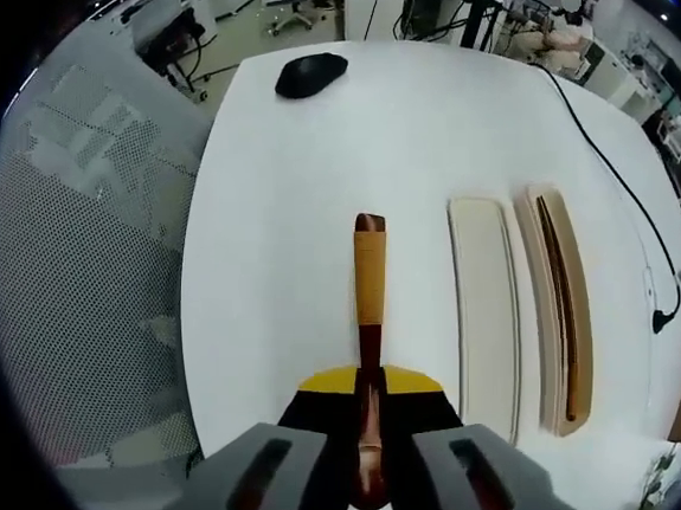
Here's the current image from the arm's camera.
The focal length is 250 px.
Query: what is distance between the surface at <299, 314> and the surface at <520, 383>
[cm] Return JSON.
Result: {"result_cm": 19.3}
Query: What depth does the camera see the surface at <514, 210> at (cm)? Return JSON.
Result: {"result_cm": 19.4}
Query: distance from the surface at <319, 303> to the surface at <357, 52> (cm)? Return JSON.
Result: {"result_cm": 36.9}
